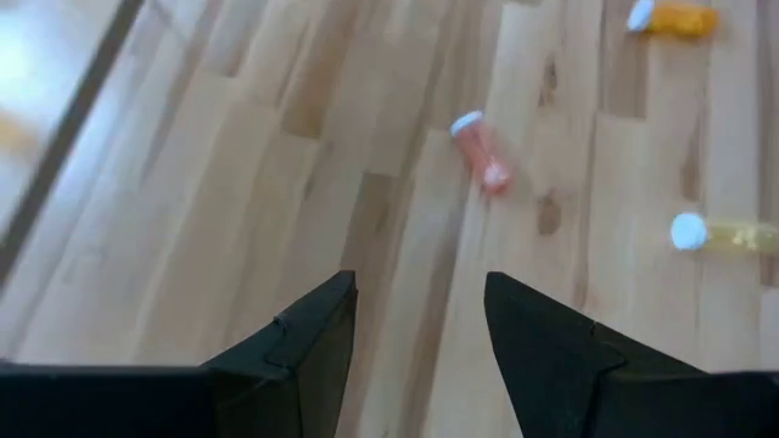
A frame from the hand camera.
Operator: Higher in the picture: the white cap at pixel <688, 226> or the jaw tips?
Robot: the white cap at pixel <688, 226>
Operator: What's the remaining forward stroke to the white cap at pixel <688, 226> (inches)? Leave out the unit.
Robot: 6.8
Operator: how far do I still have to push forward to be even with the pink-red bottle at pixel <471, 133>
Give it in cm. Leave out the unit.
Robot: 23.4
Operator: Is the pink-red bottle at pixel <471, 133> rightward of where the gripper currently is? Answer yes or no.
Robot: yes
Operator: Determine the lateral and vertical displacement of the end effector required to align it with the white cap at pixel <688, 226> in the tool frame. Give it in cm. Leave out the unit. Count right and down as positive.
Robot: +20.6, +4.5
